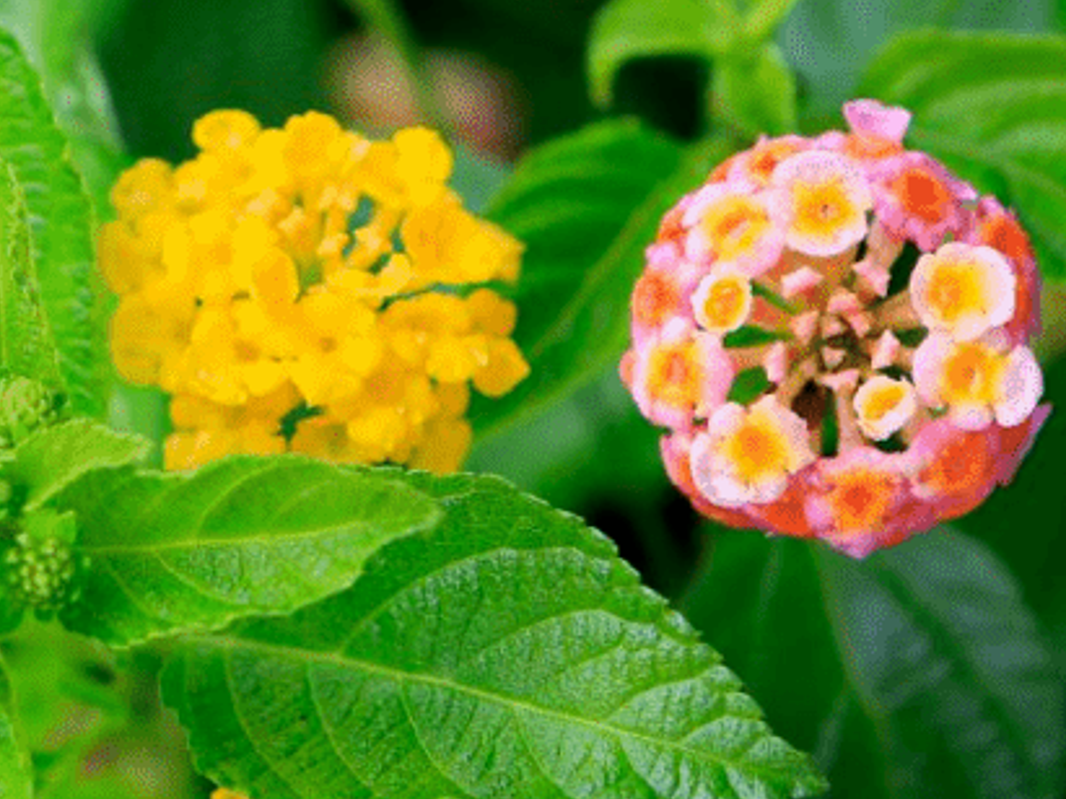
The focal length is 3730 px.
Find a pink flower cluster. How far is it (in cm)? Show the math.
Location: (841, 338)
Endpoints: (813, 138), (862, 551)
Apparent size = sqrt((862 - 813)^2 + (551 - 138)^2) = 416 px
True size: about 2.9 cm
Distance from the camera = focal length * true size / apparent size = 3730 * 2.9 / 416 = 26.0 cm
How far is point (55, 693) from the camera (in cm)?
28.4
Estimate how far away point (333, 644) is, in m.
0.262
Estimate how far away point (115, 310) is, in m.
0.276
